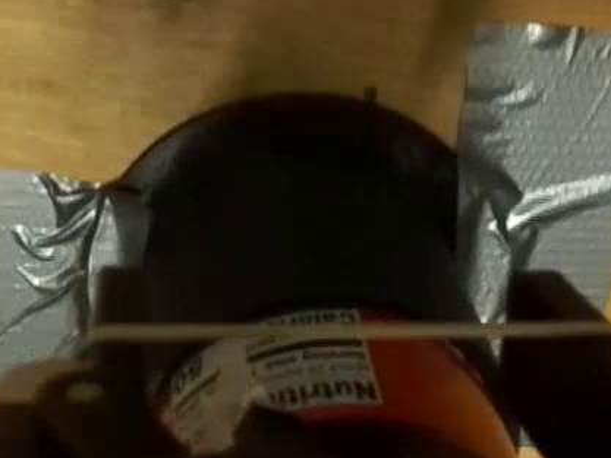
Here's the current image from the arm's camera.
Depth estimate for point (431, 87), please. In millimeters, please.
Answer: 259
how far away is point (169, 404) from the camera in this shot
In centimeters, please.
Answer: 19
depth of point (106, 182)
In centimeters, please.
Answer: 26
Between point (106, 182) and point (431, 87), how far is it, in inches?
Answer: 3
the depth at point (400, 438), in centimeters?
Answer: 17
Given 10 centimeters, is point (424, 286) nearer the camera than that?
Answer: No
